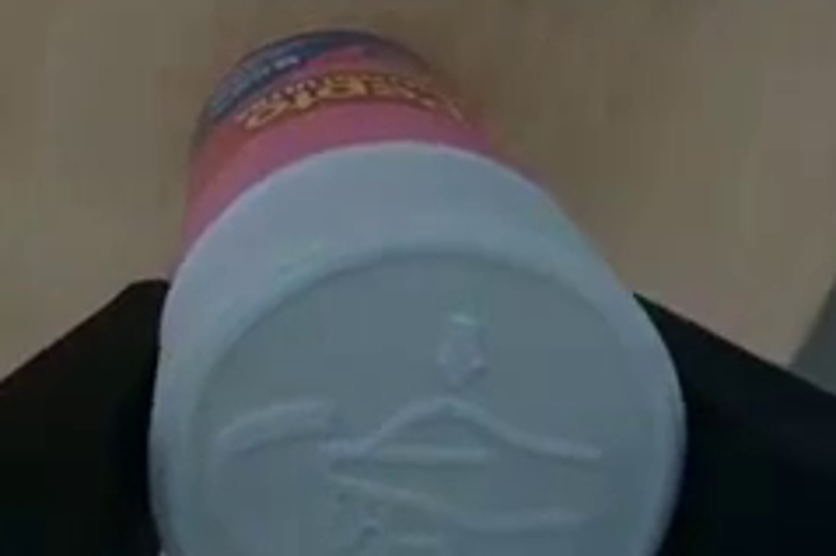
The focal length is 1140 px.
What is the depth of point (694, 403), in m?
0.081
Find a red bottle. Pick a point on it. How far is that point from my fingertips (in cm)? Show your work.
Where the fingertips would meet: pixel (382, 345), depth ≈ 11.0 cm
Red bottle: pixel (397, 365), depth ≈ 7.9 cm
Forward = object depth − fingertip depth = 7.9 − 11.0 = -3.1 cm
Right of the fingertips ≈ -0.2 cm
Down from the fingertips ≈ -0.4 cm
Straight-line distance = √(forward² + right² + down²) = √((-3.1)² + (-0.2)² + (-0.4)²) = 3.1 cm
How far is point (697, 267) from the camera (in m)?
0.161
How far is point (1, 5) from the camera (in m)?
0.149
